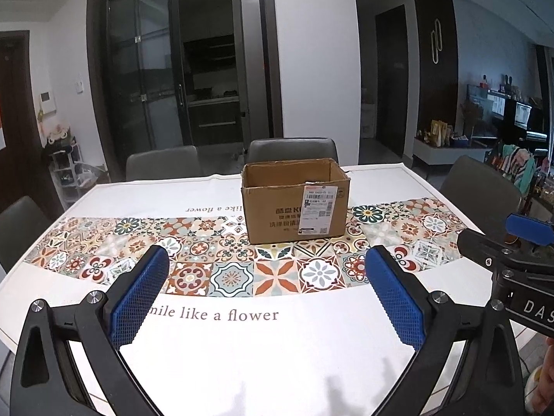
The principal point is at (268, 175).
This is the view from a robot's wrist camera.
How is the white shipping label positioned relative to the camera? Give its x, y, z in mm, where the axes are x right, y up, z backward.
=> (109, -44, -500)
